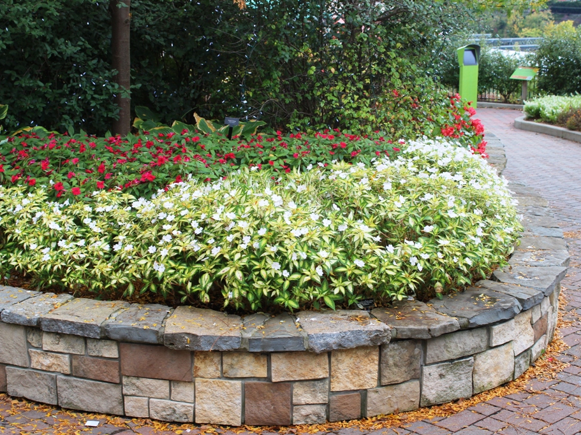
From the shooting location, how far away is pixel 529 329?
10.8 ft

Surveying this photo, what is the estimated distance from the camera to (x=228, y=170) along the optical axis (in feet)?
14.4

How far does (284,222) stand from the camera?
10.5ft

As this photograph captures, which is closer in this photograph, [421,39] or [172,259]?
[172,259]

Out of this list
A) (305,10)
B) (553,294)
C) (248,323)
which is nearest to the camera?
(248,323)

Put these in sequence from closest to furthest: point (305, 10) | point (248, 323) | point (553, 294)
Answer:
point (248, 323), point (553, 294), point (305, 10)

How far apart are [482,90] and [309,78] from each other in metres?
14.3

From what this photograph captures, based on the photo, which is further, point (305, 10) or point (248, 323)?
point (305, 10)

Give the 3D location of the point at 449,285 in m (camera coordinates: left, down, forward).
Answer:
(-0.86, 0.37, 3.35)

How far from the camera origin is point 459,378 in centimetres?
304

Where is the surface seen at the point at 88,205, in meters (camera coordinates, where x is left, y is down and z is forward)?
(1.17, -0.07, 3.64)

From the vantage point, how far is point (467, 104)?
25.0 feet

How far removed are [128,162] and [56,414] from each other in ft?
6.15

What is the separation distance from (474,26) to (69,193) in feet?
18.9

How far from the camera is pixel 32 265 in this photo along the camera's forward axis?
11.2 feet

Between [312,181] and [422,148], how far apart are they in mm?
1155

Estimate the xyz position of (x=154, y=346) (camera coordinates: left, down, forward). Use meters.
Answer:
(0.62, 0.59, 2.88)

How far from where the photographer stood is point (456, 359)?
3018mm

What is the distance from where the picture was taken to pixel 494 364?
3.13 metres

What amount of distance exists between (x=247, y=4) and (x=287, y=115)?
1153mm

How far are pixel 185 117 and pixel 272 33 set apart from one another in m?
1.65

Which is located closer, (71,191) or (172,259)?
(172,259)

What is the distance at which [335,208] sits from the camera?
138 inches
